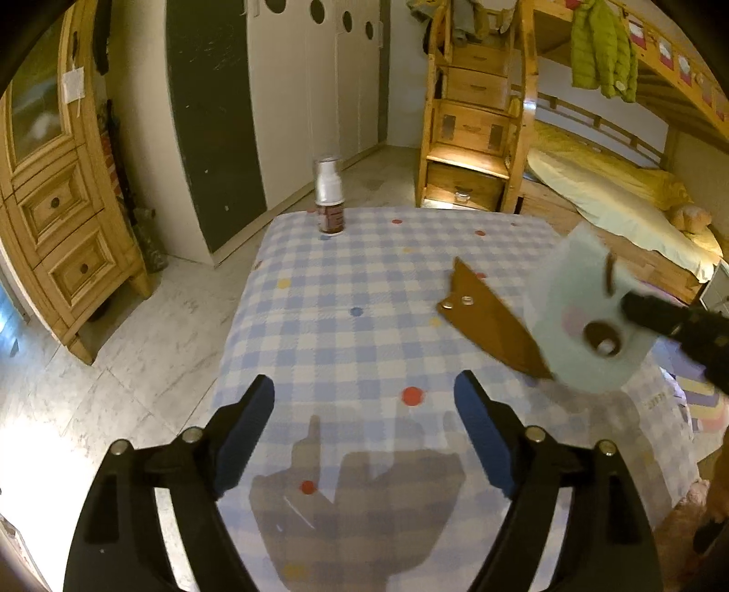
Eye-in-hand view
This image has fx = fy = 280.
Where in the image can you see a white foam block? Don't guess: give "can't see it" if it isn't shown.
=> can't see it
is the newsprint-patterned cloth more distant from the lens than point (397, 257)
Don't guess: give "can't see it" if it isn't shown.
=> can't see it
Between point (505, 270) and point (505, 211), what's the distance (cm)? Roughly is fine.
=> 111
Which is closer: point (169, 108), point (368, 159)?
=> point (169, 108)
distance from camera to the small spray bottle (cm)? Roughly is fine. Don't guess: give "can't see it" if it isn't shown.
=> 30
